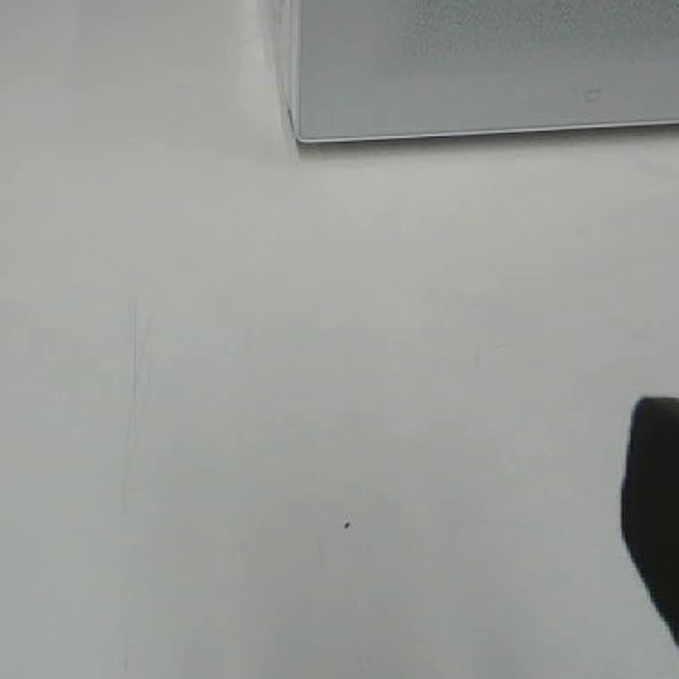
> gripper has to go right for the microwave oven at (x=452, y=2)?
yep
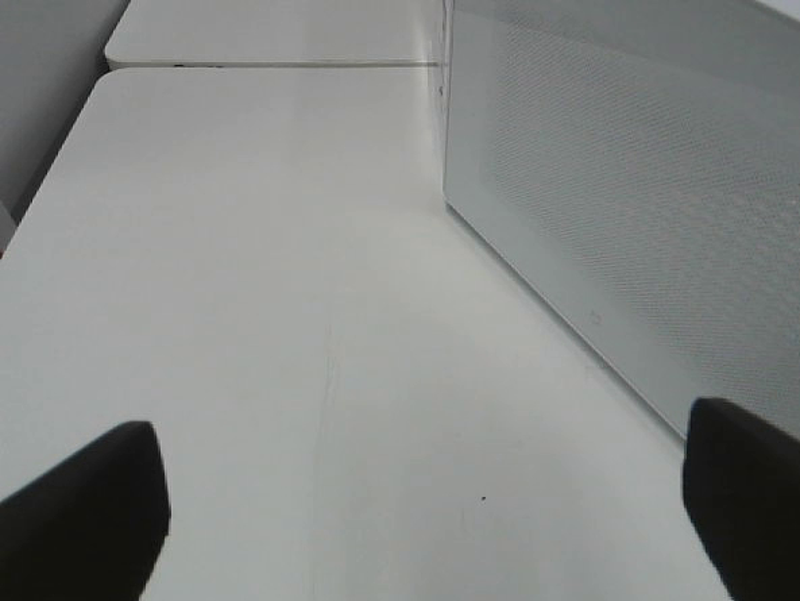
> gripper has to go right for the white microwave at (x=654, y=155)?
yep
